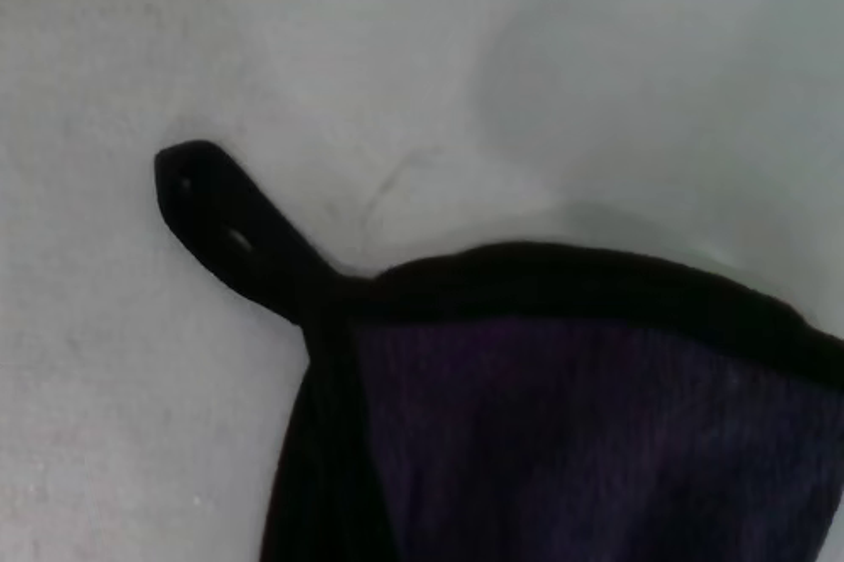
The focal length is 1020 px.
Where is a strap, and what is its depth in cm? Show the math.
Pixel: (212, 205)
Edges: (161, 151), (312, 312)
Size in the image = sqrt((312 - 161)**2 + (312 - 151)**2) = 221 px
Actual size ~ 4.2 cm
Distance = focal length * actual size / size in the image = 1020 * 4.2 / 221 = 19.4 cm
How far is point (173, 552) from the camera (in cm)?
18.6
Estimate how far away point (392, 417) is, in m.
0.191
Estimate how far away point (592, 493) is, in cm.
19.2
